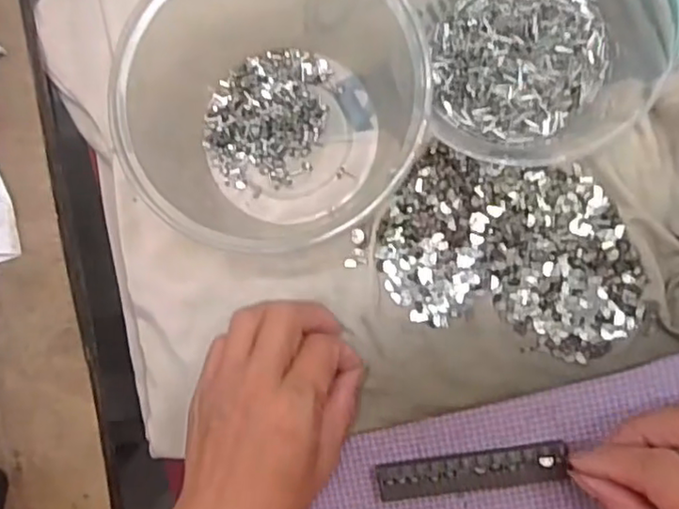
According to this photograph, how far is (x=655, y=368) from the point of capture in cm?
34.1

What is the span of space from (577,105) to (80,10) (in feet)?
0.92

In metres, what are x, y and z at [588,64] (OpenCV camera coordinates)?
(0.122, -0.094, 0.334)

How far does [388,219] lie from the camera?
34.2cm

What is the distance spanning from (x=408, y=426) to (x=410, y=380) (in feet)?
0.09

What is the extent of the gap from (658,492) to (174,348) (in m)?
0.24

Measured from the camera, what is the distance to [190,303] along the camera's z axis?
0.35 metres

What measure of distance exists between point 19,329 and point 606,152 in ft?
1.06

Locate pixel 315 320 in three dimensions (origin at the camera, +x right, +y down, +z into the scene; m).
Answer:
(-0.014, 0.035, 0.319)

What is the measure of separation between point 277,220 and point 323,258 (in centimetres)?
3.6

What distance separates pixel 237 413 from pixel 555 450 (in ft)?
0.55

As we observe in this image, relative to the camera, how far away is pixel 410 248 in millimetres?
342

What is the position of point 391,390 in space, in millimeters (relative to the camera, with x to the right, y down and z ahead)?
(27, 75, 344)

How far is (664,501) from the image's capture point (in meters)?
0.26

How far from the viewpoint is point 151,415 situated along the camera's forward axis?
1.162 ft

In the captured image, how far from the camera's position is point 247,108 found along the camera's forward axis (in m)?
0.36

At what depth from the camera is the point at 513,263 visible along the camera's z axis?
1.094 ft

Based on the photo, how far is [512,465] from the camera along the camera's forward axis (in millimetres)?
333
